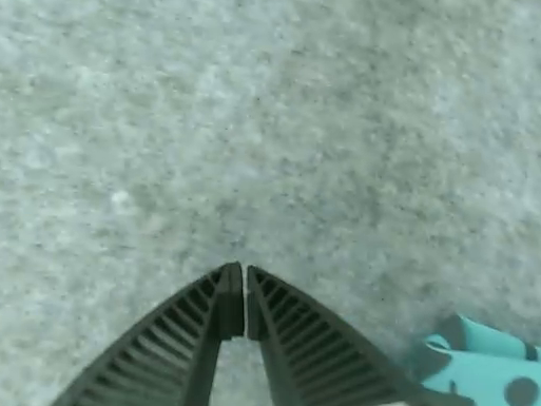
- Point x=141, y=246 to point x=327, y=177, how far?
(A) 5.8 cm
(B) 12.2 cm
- A
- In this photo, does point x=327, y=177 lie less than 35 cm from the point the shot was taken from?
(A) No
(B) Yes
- B
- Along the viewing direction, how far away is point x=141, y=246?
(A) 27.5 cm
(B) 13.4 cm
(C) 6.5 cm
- B
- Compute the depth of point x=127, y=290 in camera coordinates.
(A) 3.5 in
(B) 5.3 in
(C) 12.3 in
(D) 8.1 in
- B
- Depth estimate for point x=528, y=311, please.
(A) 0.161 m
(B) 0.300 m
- A
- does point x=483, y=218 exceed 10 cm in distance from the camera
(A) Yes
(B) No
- A
